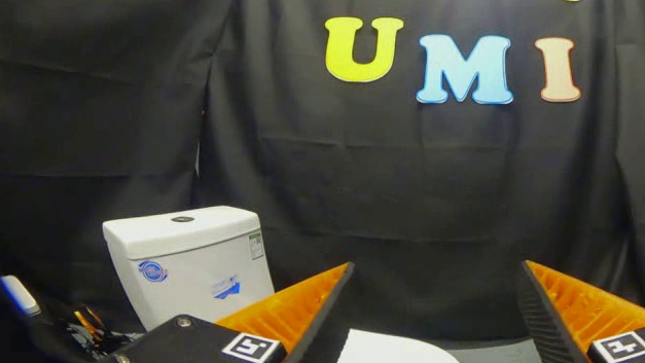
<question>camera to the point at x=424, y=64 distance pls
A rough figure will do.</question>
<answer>114 cm</answer>
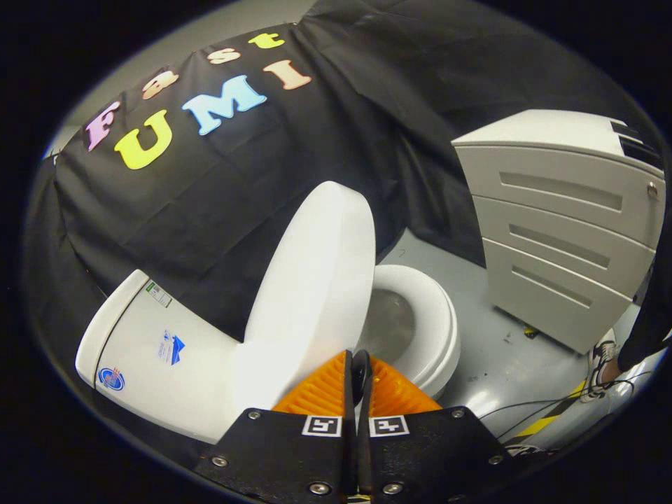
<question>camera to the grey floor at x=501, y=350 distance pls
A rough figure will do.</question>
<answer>53 cm</answer>
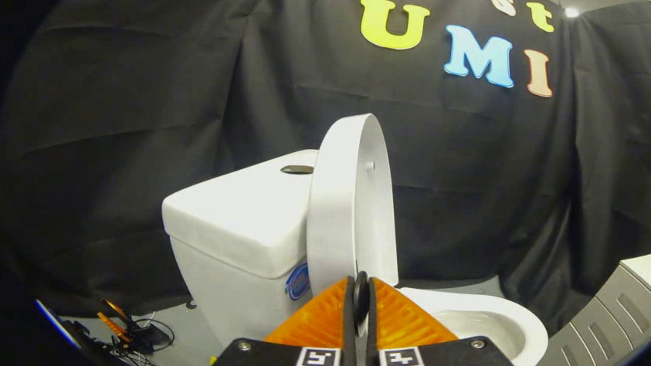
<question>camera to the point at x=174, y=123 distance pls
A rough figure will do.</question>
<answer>81 cm</answer>
